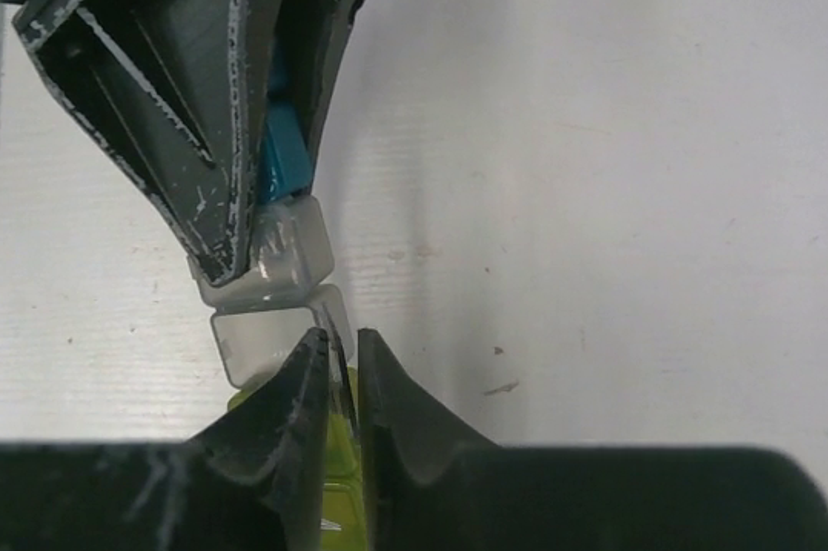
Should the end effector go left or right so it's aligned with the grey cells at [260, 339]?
left
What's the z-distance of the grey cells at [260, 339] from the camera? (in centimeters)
17.4 centimeters
